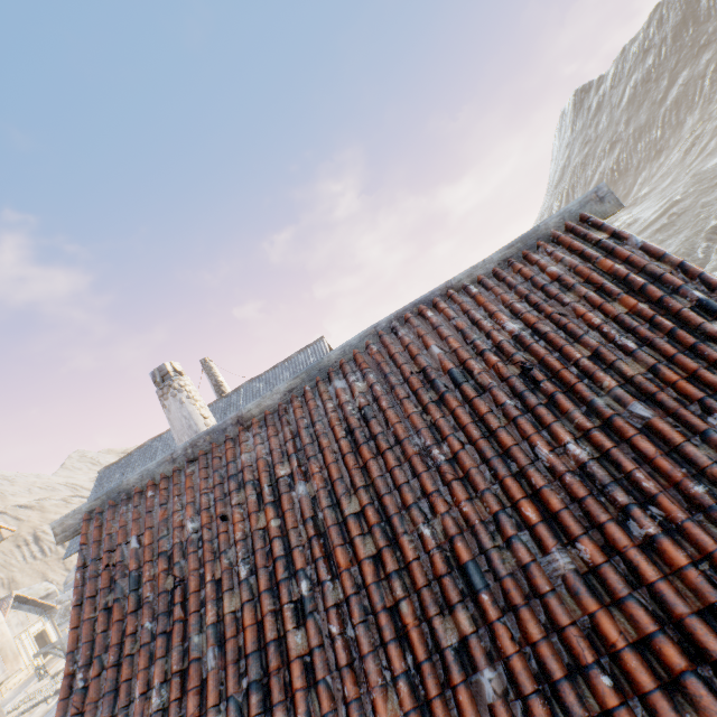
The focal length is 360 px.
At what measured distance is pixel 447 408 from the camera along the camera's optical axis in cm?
366

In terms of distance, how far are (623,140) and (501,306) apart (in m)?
101

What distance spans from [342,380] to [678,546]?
3273 mm

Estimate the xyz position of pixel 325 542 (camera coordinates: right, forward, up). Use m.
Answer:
(-0.31, 3.39, -1.74)

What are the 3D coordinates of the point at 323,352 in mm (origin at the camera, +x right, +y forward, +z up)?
(-1663, 16891, 290)

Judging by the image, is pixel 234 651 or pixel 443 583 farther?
pixel 234 651

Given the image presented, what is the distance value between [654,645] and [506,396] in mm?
1932

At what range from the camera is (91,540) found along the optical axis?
4.61 m

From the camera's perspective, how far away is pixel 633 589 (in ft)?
7.69

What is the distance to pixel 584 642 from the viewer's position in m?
2.28

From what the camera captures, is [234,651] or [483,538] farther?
[234,651]

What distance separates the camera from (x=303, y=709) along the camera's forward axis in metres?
2.66

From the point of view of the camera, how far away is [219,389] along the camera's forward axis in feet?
70.4

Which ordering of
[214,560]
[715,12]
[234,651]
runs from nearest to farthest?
[234,651], [214,560], [715,12]

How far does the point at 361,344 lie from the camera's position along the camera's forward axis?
15.1ft

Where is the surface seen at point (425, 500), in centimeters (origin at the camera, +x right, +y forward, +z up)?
(60, 325, -128)

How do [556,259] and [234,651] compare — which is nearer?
[234,651]

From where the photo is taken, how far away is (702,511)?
242 cm

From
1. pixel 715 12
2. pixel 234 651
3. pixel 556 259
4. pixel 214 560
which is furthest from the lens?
pixel 715 12

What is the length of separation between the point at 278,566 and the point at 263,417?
181 cm

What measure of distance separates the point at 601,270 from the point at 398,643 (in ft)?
13.3

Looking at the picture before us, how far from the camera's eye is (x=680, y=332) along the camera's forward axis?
10.3 feet

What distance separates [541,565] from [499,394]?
56.8 inches
